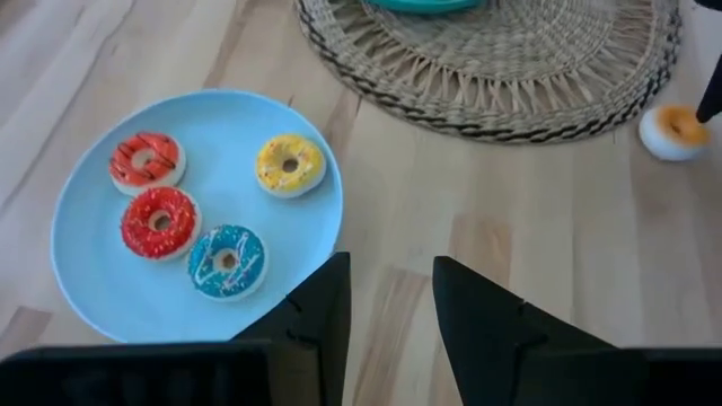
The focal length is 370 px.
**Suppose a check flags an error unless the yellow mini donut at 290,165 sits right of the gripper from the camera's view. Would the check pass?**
no

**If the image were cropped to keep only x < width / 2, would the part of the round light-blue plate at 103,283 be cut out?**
no

